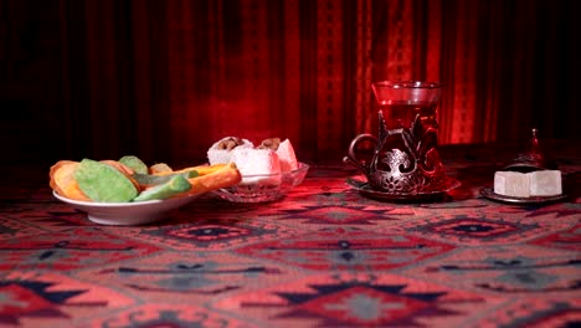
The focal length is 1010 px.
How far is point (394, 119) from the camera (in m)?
0.900
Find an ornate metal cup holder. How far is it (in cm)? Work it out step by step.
Location: (402, 162)
Edges: (349, 147), (454, 183)
Apparent size = sqrt((454 - 349)^2 + (183 - 147)^2) = 111 px
Physical size: about 9.9 cm
Depth = focal length * physical size / apparent size = 1010 * 9.9 / 111 = 90.1 cm
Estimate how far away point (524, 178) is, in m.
0.892
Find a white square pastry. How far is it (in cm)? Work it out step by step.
Location: (257, 165)
Edges: (231, 155), (279, 175)
Apparent size = sqrt((279 - 231)^2 + (175 - 155)^2) = 52 px
Physical size: about 4.6 cm
Depth = focal length * physical size / apparent size = 1010 * 4.6 / 52 = 89.3 cm
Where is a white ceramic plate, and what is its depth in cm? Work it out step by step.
Location: (127, 210)
Edges: (55, 196), (198, 195)
Apparent size = sqrt((198 - 55)^2 + (196 - 195)^2) = 143 px
Physical size: about 11.7 cm
Depth = focal length * physical size / apparent size = 1010 * 11.7 / 143 = 82.6 cm
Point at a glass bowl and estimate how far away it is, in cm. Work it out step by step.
Location: (263, 186)
Edges: (220, 196), (306, 175)
Apparent size = sqrt((306 - 220)^2 + (196 - 175)^2) = 89 px
Physical size: about 7.9 cm
Depth = focal length * physical size / apparent size = 1010 * 7.9 / 89 = 89.7 cm
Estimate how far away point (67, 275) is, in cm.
72.3
